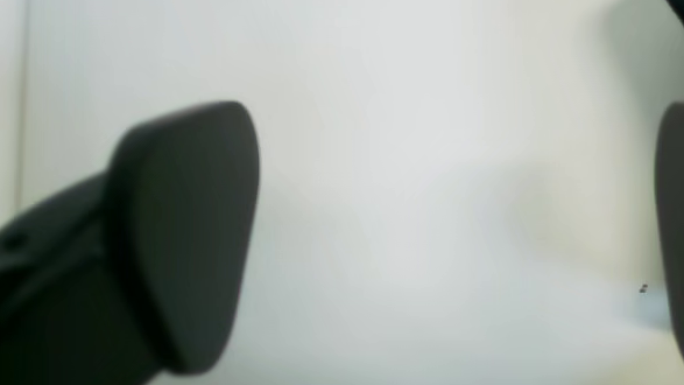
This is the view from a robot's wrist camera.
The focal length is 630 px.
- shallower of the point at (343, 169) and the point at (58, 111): the point at (343, 169)
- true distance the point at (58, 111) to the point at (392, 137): 0.300 m
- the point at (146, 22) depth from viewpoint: 0.409 m
